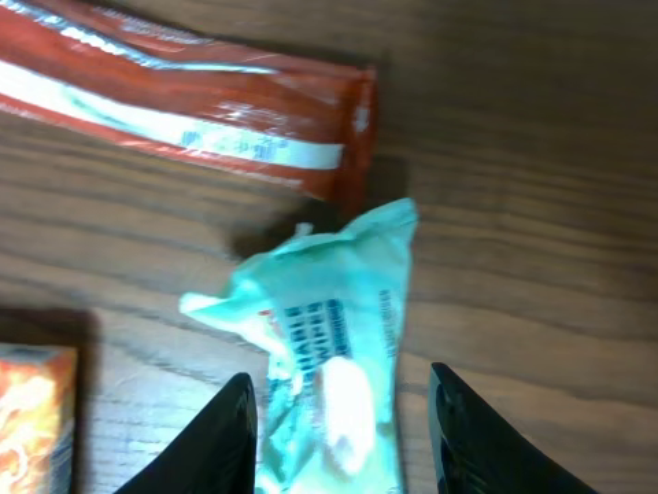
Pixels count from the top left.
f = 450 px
- How far does the wipes pack near x=311, y=301 sit to either side of the jaws (inches)?
- left 0.2 inches
- How far forward along the gripper's pointing direction does the wipes pack near x=311, y=301 sit relative to the gripper's fingertips?
(1) 7.0 inches
(2) 3.3 inches
(3) 0.8 inches
(4) 1.6 inches
- 4
